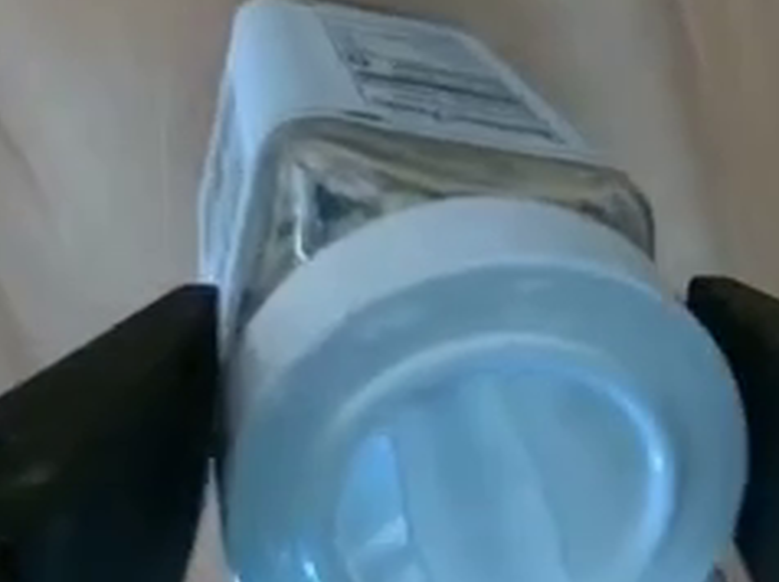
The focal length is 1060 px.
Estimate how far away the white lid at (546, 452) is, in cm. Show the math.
Actual span ≈ 4.3 cm
Edge pixels: (230, 452), (744, 452)
Span in the image = 744 - 230 = 514 px
Distance from the camera = focal length · actual span / span in the image = 1060 · 4.3 / 514 = 8.9 cm
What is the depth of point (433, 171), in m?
0.11
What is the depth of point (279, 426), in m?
0.08
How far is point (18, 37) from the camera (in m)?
0.18
